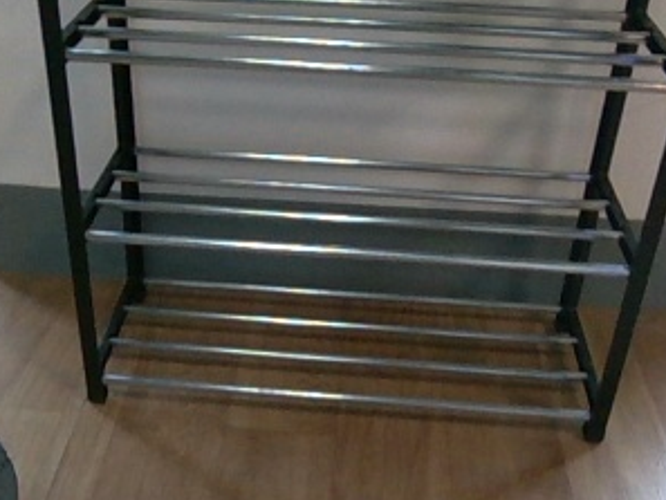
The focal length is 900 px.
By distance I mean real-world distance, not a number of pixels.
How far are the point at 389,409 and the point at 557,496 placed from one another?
0.593 feet

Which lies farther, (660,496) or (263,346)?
(263,346)

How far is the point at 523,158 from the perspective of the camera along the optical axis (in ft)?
3.377

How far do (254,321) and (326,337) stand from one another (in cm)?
8.3

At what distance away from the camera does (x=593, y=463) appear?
0.837m

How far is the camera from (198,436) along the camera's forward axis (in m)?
0.847

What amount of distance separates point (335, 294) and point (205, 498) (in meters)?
0.340

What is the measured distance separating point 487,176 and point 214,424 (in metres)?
0.425

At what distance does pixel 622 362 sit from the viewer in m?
0.835

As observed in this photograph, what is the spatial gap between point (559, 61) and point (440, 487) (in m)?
0.411

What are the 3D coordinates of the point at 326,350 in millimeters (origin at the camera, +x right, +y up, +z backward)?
(-8, -111, -981)

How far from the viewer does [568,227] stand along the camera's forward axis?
104.6 centimetres

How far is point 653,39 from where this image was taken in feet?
2.700

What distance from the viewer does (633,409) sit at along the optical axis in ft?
2.974

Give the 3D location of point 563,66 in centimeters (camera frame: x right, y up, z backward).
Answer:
(24.1, 19.2, -95.6)

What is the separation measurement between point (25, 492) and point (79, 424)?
3.72 inches

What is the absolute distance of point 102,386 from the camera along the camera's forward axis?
2.895ft

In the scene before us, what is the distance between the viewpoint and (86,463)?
31.75 inches

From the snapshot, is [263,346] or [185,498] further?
[263,346]

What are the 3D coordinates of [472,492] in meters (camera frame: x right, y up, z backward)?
(0.124, -0.217, -0.800)
